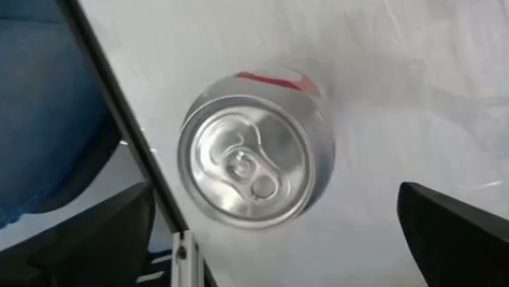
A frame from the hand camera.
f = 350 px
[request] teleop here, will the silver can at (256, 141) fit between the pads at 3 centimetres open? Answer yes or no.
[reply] no
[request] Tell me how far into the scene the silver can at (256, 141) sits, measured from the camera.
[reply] 13.2 centimetres
